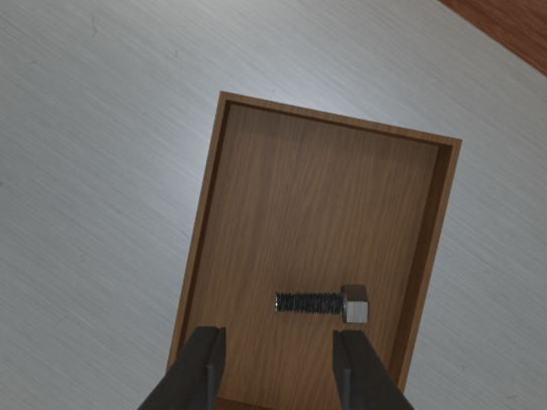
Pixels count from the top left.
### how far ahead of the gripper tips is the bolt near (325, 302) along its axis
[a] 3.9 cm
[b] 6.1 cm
[b]

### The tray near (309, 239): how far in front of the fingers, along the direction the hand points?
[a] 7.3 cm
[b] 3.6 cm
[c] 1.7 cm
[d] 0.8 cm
[a]

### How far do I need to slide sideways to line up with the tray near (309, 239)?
1.6 cm to the right

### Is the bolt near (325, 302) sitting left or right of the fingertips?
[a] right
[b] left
[a]

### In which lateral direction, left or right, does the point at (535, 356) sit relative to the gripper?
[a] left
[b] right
[b]

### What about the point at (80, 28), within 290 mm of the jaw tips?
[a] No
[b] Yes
[b]

